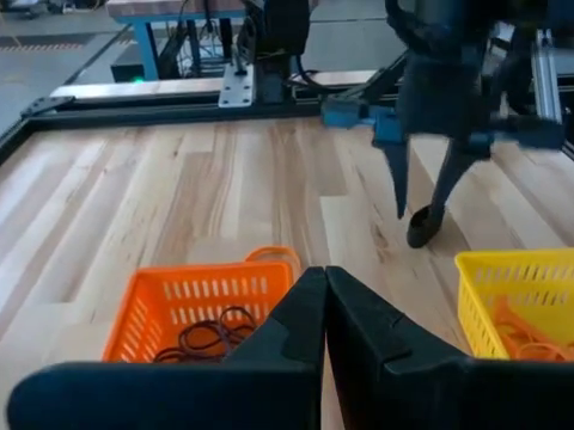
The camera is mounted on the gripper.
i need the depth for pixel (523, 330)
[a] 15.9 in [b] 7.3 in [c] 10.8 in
[c] 10.8 in
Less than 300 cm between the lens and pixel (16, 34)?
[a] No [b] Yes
[a] No
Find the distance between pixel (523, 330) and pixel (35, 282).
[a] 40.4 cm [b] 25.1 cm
[a] 40.4 cm
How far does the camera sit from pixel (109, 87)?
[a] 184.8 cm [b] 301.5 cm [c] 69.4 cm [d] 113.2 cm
[c] 69.4 cm
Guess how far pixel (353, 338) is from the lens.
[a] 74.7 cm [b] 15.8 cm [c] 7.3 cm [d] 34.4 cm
[c] 7.3 cm
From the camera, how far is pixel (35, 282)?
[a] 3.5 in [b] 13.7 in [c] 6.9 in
[b] 13.7 in
